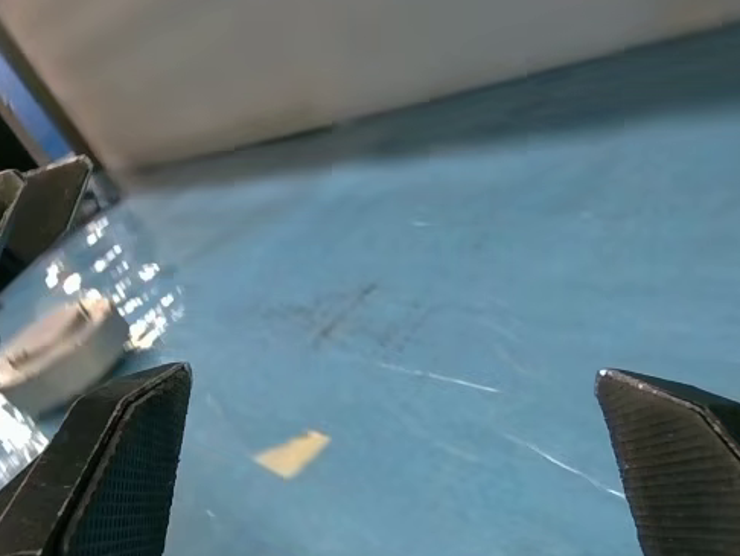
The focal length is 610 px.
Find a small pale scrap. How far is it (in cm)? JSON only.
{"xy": [287, 459], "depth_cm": 27.2}
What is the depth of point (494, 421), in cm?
23.5
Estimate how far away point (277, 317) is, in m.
0.390
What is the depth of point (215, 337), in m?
0.411
